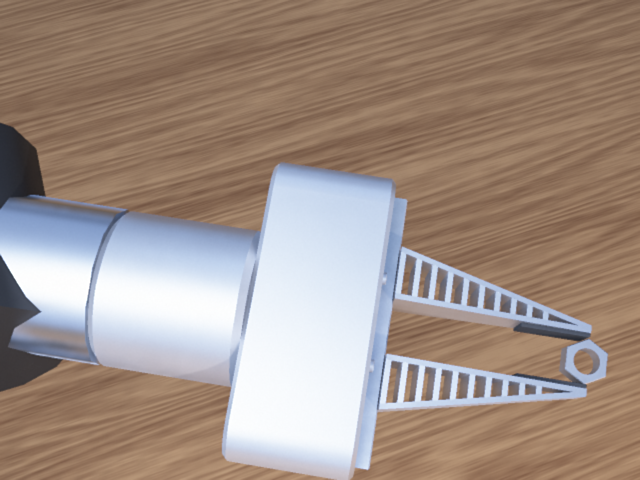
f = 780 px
Depth reading at point (150, 371) (m)? Around 0.31 metres.
Tell me the distance between the camera and the nut at (594, 353). Report lengths in m. Around 0.31 metres.
So how far away from us is point (290, 463) in this picture (m)? Around 0.29 metres.
how far away is point (344, 227) from the camera in this shot
Report lengths in m. Around 0.30 metres.
Check whether the distance from the camera to point (194, 245) is below 0.1 metres. No.
Next, the distance between point (344, 227) and point (290, 463). Report lengths in m. Around 0.09 metres.
Looking at this photo, is point (31, 320) or point (494, 165) farther from where the picture was taken? Point (494, 165).
